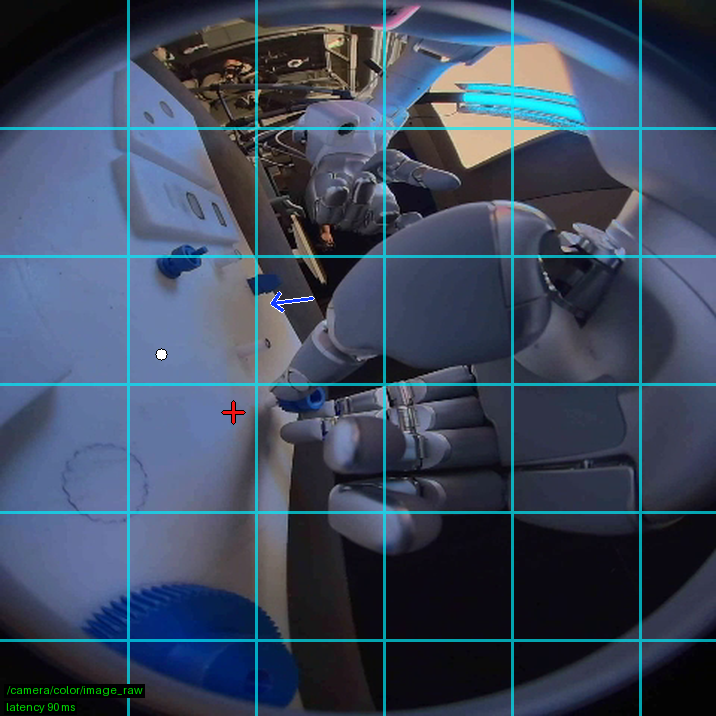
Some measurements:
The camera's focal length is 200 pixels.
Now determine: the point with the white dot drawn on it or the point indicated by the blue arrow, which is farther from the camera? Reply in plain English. The point indicated by the blue arrow, by depth.
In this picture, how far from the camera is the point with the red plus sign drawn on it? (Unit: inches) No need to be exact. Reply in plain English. 4 inches from the camera.
